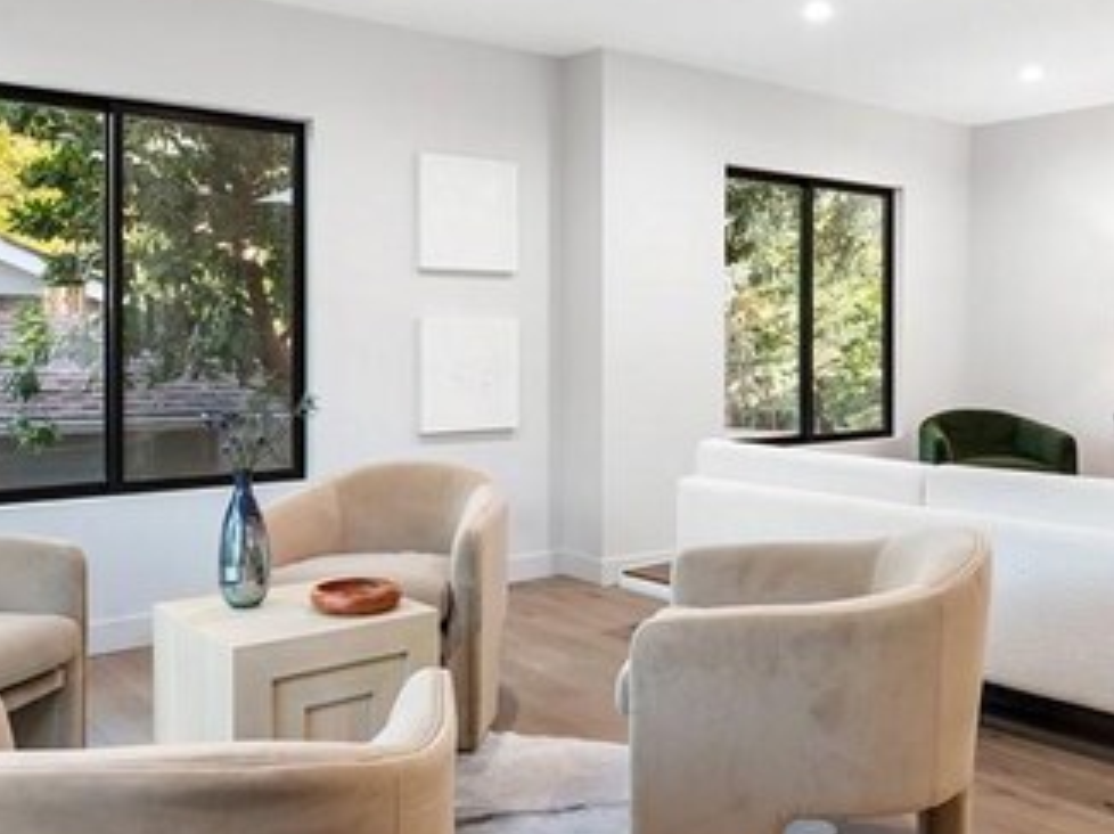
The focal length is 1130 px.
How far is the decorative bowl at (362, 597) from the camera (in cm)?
279.7
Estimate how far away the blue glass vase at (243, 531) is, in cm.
280.3
